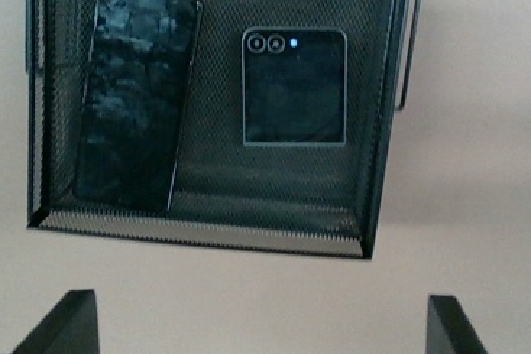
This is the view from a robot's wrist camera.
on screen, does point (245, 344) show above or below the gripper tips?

Below

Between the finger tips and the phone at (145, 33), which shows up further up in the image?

The phone at (145, 33)

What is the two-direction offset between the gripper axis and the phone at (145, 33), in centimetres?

Left: 9.5 centimetres / up: 8.2 centimetres

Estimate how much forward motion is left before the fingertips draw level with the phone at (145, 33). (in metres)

Approx. 0.228 metres

